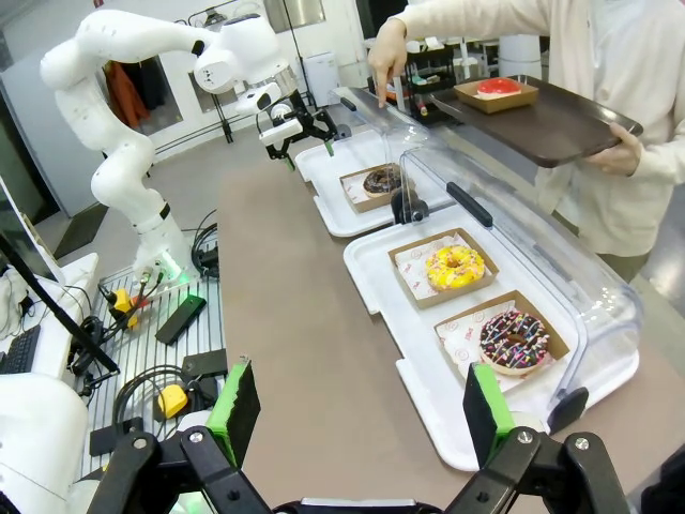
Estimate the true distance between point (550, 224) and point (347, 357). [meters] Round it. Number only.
0.33
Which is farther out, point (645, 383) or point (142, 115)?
point (142, 115)
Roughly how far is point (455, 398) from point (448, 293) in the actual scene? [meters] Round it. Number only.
0.17
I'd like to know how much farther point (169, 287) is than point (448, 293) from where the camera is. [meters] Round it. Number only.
0.44
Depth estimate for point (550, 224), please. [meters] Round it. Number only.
0.42
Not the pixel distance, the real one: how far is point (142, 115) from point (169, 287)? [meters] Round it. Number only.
3.33
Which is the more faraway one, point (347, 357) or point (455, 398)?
point (347, 357)
